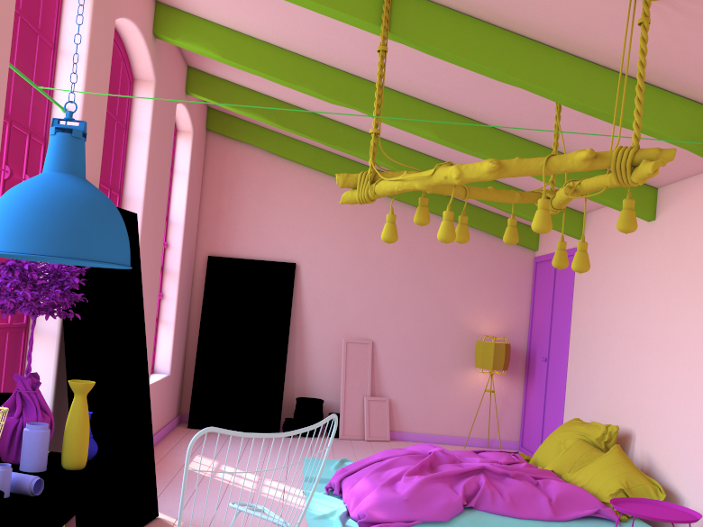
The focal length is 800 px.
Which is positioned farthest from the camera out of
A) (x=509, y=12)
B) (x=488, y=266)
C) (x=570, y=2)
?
(x=488, y=266)

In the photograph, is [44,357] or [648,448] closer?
[44,357]

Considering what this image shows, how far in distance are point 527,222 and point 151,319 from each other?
509 centimetres

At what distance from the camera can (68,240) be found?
2616 mm

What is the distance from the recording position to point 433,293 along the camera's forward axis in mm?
10600

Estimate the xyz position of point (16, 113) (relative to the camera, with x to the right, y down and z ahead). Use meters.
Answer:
(-1.91, -0.85, 4.57)

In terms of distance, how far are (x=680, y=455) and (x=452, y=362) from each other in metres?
4.60

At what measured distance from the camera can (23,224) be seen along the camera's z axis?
8.53 ft

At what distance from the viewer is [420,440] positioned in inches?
412

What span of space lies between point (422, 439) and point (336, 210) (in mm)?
3220

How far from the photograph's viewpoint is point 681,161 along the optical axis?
617 centimetres

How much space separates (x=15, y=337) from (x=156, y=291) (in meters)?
3.19

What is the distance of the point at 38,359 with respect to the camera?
196 inches

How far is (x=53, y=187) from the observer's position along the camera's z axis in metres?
2.69

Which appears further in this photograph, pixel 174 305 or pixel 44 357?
pixel 174 305

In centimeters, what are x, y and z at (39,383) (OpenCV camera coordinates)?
(-142, 55, 361)

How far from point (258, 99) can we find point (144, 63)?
1920 mm

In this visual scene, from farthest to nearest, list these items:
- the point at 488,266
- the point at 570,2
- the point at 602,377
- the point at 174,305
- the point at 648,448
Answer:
the point at 488,266 → the point at 174,305 → the point at 602,377 → the point at 648,448 → the point at 570,2

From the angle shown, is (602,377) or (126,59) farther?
(602,377)

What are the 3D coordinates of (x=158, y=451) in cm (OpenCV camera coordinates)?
(-200, 195, 821)

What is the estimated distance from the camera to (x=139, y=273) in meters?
5.85

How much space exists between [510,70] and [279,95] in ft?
13.3

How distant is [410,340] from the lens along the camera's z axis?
10548mm
